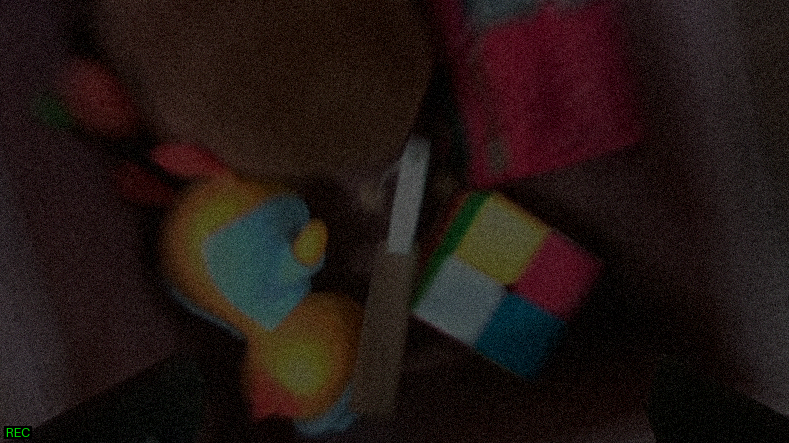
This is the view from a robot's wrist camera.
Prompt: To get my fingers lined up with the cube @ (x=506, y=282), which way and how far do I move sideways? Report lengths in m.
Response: 0.028 m to the right

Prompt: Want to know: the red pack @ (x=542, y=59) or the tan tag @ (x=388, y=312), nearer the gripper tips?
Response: The tan tag

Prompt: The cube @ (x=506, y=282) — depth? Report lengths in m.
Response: 0.160 m

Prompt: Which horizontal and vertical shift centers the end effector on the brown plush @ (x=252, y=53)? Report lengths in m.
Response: 0.043 m to the left and 0.056 m up

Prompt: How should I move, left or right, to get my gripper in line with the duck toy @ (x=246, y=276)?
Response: Left

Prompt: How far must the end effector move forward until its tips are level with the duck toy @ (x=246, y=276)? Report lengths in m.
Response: 0.054 m

